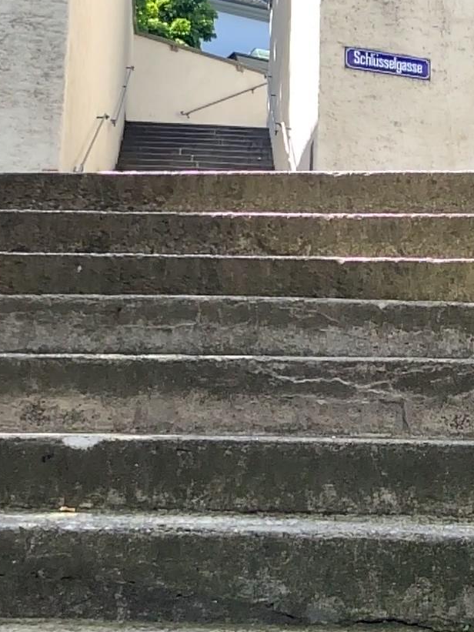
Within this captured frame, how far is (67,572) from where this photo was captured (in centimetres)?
210

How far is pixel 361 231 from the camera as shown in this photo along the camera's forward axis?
3574 mm

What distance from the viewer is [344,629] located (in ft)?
6.24

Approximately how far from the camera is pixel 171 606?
6.59 feet

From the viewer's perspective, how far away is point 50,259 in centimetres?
347

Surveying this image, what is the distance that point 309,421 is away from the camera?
2556mm

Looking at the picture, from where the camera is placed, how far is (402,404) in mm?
2614
